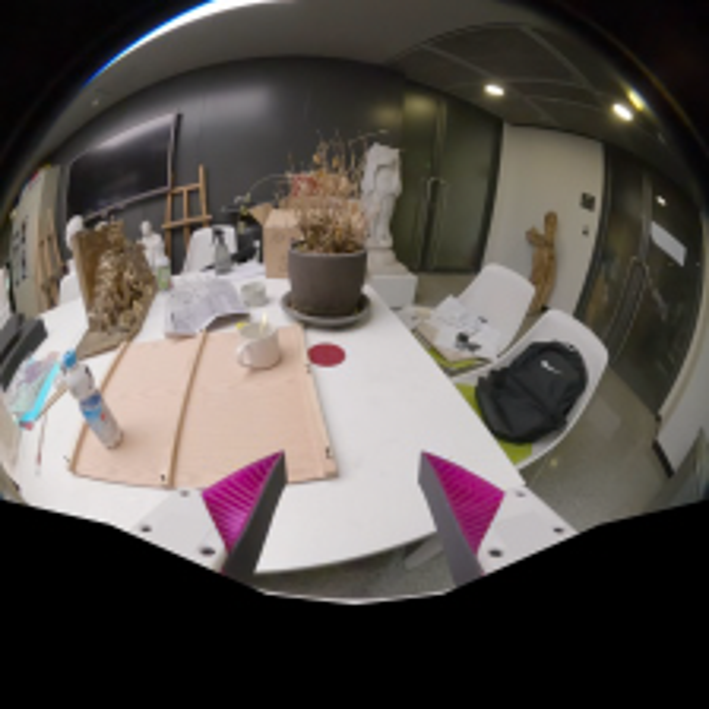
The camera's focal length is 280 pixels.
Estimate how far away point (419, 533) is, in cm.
32.4
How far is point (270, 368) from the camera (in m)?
0.593
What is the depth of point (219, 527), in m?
0.076
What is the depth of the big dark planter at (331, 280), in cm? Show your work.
Actual size ≈ 18.5 cm
Endpoints: (292, 280), (362, 280)
Size in the image = 362 - 292 = 70 px
Depth = focal length * actual size / size in the image = 280 * 18.5 / 70 = 74.0 cm
